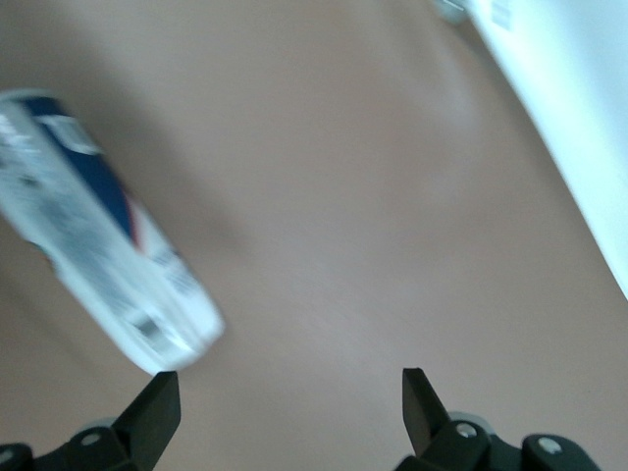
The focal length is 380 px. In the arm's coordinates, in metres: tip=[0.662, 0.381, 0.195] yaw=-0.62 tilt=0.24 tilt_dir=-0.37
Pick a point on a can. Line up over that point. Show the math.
Can: pixel (107, 245)
Going straight down, the gripper lands at: (254, 291)
Offset right in the picture ≈ -0.106 m
Offset up in the picture ≈ 0.049 m
Picture right, in the arm's axes = (cos(yaw), sin(yaw)) = (cos(-0.62), sin(-0.62)) = (0.814, -0.581)
Picture up, in the arm's axes = (-sin(yaw), cos(yaw)) = (0.581, 0.814)
Move = offset right × picture right + offset up × picture up = -0.106 × (0.814, -0.581) + 0.049 × (0.581, 0.814) = (-0.058, 0.101) m
Target = tip + move = (0.662, 0.381) + (-0.058, 0.101) = (0.604, 0.482) m
Distance to move = √((-0.058)² + 0.101²) = 0.116 m
Lined up already (within 0.02 m)? 0.116 ≥ 0.02, so no
